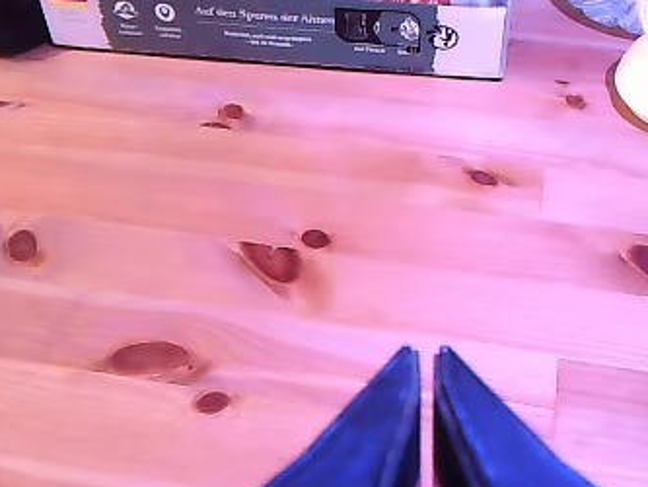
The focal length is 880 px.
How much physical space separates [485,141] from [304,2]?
0.481ft

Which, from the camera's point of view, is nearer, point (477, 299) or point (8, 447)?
point (8, 447)

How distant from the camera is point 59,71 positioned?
599 mm

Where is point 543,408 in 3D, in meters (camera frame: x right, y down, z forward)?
(0.097, 0.072, 0.385)

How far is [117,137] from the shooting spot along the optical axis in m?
0.544

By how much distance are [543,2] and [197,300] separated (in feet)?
1.208

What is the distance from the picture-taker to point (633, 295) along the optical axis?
0.430m

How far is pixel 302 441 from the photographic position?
15.06 inches

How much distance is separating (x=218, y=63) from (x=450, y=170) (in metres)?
0.188

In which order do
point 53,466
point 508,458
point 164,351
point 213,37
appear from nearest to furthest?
point 508,458
point 53,466
point 164,351
point 213,37

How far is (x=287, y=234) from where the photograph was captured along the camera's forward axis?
1.558 ft

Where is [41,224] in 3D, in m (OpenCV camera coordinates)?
(-0.150, -0.011, 0.489)

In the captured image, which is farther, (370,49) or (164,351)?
(370,49)

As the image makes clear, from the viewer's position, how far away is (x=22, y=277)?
46.2 centimetres

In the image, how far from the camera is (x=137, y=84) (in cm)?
58.4

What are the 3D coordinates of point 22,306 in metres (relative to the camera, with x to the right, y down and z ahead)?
(-0.145, 0.030, 0.447)

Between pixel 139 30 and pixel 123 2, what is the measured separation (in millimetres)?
21

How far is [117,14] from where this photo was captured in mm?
589

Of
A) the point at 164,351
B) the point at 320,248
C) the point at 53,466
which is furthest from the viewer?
the point at 320,248

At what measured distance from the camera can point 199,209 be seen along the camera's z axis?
493mm

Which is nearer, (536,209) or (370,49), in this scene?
(536,209)

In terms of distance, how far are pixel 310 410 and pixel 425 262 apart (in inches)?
4.16

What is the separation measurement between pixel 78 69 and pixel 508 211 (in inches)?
12.08
